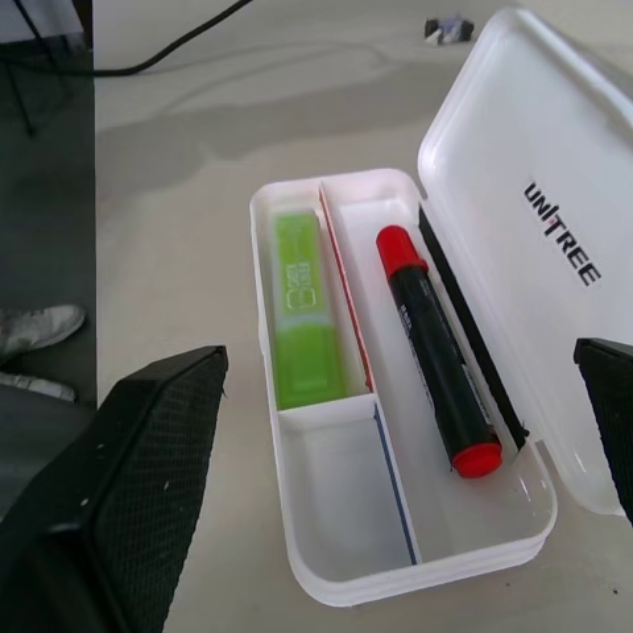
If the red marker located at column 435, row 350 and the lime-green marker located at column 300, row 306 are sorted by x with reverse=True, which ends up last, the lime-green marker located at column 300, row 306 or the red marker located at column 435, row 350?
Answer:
The lime-green marker.
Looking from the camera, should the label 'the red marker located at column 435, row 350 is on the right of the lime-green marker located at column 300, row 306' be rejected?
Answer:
No.
